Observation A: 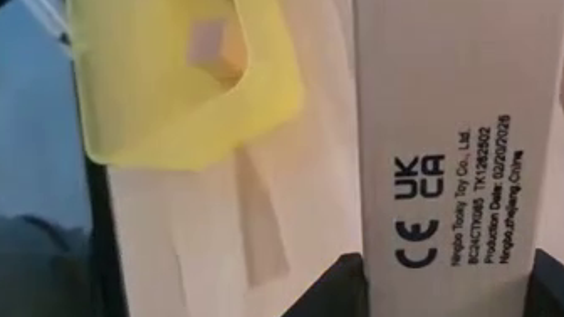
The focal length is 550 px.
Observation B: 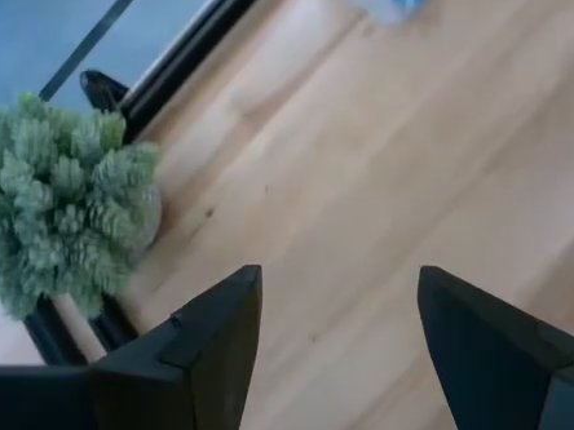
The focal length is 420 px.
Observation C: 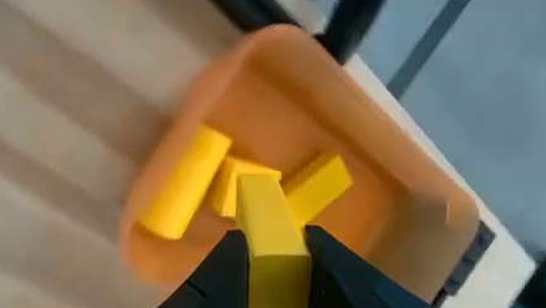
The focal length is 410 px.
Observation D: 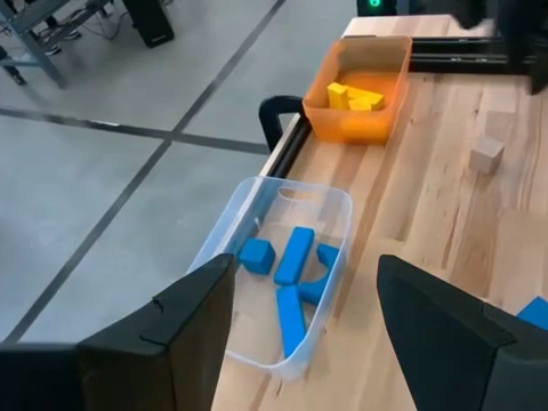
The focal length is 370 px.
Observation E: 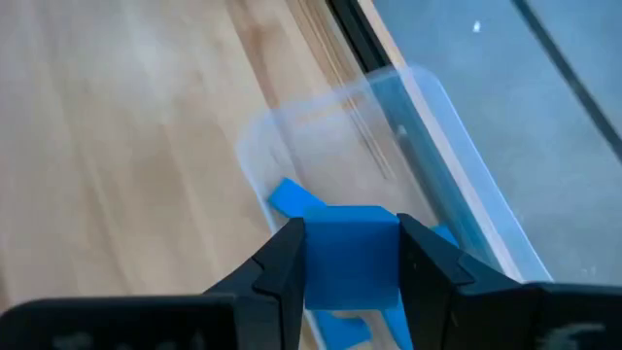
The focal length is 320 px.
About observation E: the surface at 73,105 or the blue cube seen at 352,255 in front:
blue cube seen at 352,255
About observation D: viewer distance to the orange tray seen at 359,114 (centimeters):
51.2
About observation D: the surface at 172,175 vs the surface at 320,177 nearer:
surface at 320,177
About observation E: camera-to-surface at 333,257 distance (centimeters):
9.3
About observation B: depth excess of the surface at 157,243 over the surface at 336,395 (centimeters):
7.7
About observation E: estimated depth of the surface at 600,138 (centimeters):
138.4
